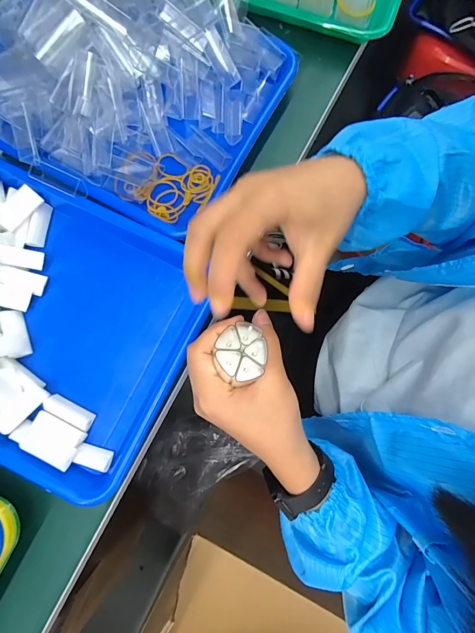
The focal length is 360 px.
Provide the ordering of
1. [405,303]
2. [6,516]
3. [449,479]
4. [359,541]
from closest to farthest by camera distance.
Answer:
1. [449,479]
2. [359,541]
3. [6,516]
4. [405,303]

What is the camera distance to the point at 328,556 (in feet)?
0.938

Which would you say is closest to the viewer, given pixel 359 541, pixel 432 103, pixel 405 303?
pixel 359 541

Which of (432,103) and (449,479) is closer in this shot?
(449,479)

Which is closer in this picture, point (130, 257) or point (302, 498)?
point (302, 498)

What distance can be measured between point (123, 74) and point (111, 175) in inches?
3.78

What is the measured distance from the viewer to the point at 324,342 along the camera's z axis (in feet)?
1.528

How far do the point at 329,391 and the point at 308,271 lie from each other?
10.35 inches

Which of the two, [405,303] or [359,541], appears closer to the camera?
[359,541]

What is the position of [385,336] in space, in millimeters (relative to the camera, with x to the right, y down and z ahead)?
(174, 24, 403)

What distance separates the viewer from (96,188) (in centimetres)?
36.2

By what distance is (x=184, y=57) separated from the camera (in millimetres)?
375

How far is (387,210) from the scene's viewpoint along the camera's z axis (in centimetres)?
24.8

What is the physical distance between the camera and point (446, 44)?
774 mm

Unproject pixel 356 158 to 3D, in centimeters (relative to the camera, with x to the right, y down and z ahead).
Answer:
(8.3, -10.8, 23.9)

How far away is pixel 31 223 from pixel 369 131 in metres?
0.329

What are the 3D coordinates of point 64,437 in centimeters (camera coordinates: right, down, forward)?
(-15.6, 11.1, 33.4)

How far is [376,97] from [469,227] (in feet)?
1.878

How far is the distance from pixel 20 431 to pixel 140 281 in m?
0.176

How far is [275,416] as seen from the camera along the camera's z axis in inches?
10.26

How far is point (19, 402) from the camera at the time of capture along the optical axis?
33.9 cm

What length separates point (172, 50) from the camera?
374mm

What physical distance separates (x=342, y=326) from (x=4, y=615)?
0.435 metres
